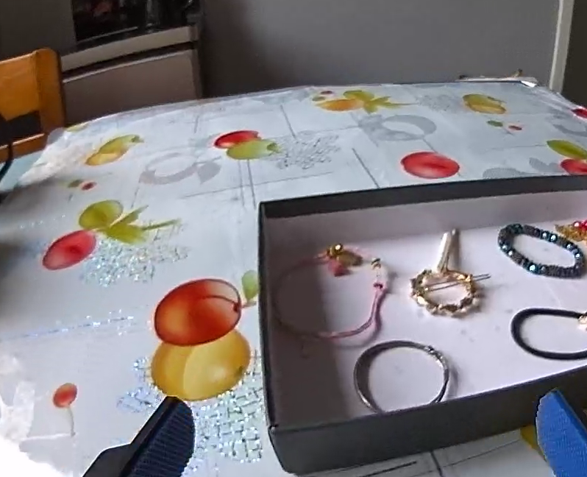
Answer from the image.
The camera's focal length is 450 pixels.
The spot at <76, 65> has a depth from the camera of 982 millimetres.
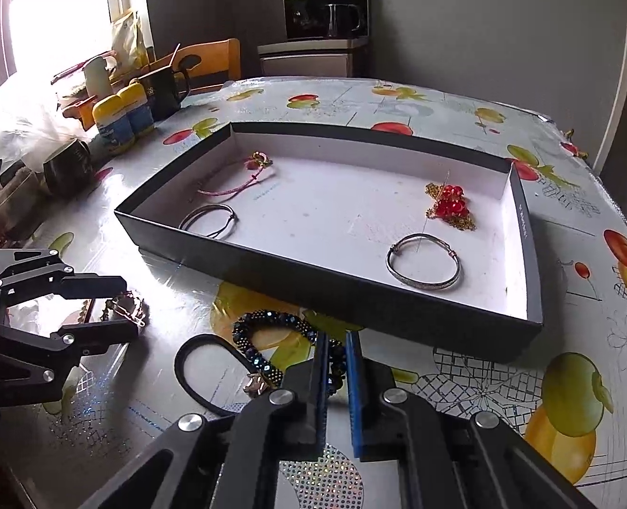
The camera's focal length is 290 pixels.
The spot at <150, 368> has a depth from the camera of 145 millimetres.
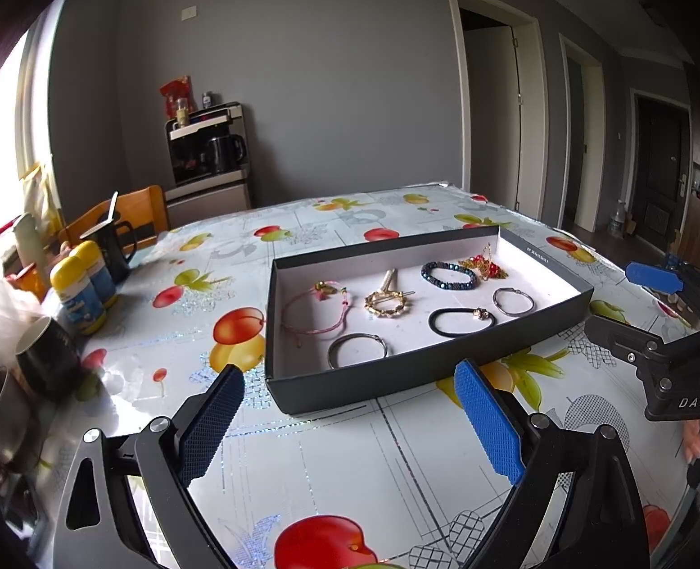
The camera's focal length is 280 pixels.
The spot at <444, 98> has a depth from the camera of 1315 millimetres.
